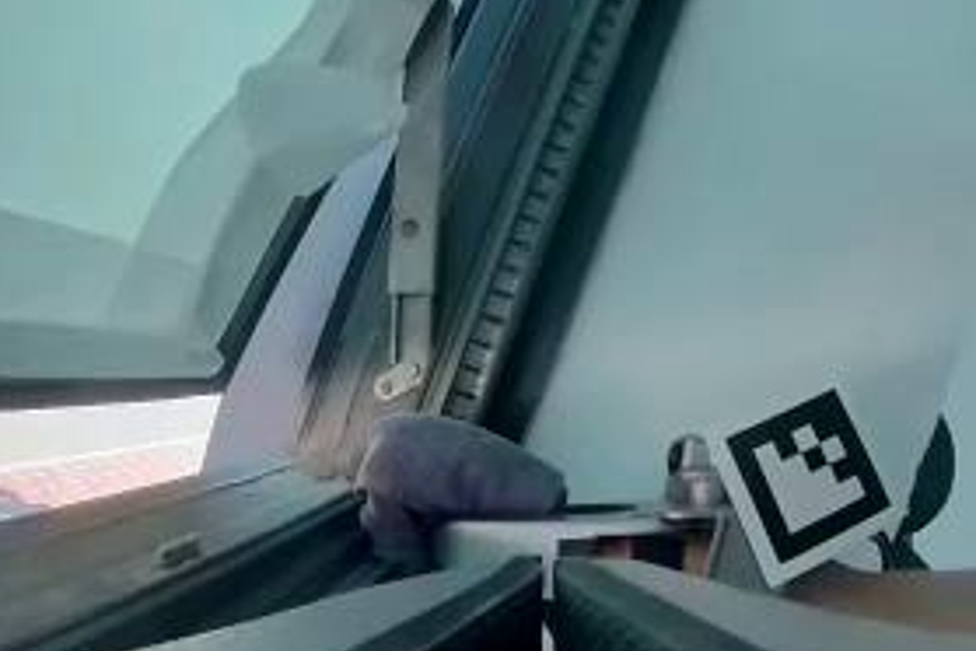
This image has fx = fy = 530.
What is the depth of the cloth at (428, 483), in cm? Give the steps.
True span ~ 7.5 cm
Edge pixels: (361, 513), (515, 445)
Span in the image = sqrt((515 - 361)**2 + (513 - 445)**2) = 168 px
Distance = focal length * true span / span in the image = 530 * 7.5 / 168 = 23.7 cm
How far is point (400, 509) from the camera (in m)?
0.216
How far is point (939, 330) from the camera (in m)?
0.302
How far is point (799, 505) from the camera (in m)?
0.174
